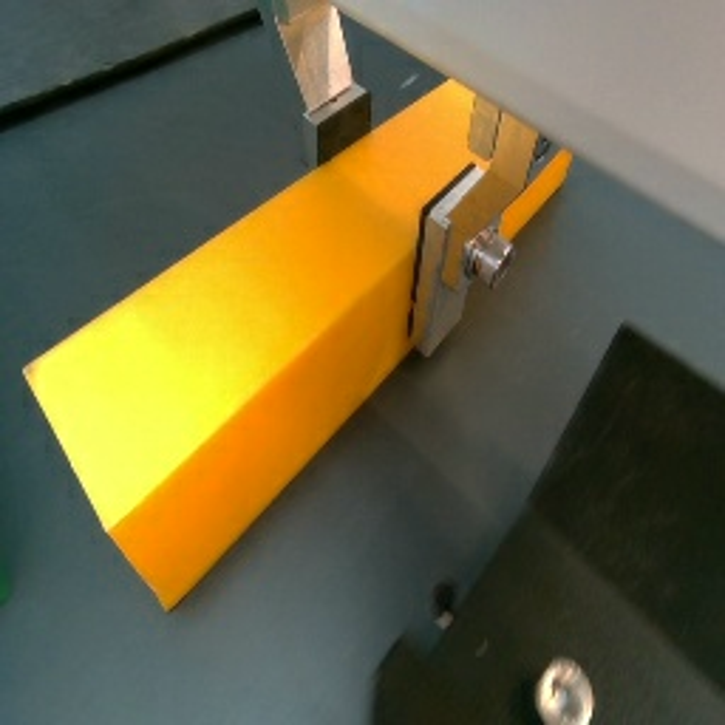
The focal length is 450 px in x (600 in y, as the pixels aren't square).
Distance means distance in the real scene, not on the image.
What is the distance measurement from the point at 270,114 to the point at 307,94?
120mm

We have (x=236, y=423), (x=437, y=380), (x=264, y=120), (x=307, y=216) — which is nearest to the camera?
(x=236, y=423)

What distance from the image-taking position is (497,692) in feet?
0.29

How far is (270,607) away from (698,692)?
3.60 inches

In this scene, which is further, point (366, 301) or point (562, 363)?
point (562, 363)

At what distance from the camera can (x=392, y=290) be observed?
0.12 meters

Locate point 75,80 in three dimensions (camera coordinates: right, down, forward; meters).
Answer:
(-0.152, -0.117, 0.240)

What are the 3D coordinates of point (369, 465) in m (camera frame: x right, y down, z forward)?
(0.004, 0.021, 0.125)

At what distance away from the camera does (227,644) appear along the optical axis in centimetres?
10.1

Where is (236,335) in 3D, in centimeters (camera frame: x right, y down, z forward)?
(-2.6, -0.5, 9.7)

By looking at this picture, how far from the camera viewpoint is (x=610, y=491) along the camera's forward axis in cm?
10.1

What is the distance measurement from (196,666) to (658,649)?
100 mm

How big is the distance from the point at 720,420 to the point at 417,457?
69 mm

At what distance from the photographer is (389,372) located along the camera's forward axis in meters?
0.14

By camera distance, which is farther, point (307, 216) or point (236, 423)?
point (307, 216)

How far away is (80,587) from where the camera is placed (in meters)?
0.11

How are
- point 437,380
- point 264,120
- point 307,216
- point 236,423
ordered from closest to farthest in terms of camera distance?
1. point 236,423
2. point 307,216
3. point 437,380
4. point 264,120

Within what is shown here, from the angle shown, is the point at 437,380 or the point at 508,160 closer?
the point at 508,160

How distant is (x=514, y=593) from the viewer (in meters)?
0.10

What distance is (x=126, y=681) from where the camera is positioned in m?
0.10

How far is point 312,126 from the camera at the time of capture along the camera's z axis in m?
0.12
